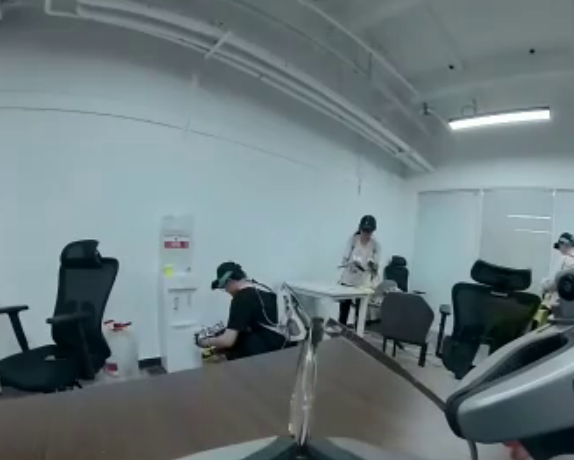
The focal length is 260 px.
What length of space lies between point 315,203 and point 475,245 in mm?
2574

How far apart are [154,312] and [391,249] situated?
11.834ft

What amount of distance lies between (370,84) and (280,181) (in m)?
2.119

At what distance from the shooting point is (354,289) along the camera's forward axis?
8.139ft

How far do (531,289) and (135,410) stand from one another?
14.429ft

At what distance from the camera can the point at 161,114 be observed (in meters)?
2.230

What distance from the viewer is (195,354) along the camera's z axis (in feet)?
6.464

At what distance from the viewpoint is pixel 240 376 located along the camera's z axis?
0.514 meters

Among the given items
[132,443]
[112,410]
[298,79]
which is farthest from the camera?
[298,79]

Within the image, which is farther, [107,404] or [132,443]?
[107,404]

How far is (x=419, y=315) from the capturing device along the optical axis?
1.815 metres

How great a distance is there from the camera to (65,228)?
5.572 feet

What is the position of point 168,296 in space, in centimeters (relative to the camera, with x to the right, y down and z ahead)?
(-91.8, 47.7, 191.2)

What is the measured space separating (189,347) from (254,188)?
1649 mm

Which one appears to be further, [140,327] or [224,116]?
[224,116]

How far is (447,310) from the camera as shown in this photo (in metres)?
1.651

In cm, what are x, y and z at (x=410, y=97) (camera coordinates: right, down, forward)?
(173.5, -201.8, 367.7)

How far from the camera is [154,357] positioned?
78.28 inches

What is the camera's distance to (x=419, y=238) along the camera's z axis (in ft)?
14.326

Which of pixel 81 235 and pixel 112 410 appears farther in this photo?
pixel 81 235

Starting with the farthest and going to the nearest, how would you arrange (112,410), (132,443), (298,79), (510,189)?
1. (510,189)
2. (298,79)
3. (112,410)
4. (132,443)

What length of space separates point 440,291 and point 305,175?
9.298ft

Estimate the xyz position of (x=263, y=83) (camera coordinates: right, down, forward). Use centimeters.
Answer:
(-25.9, -162.3, 290.1)
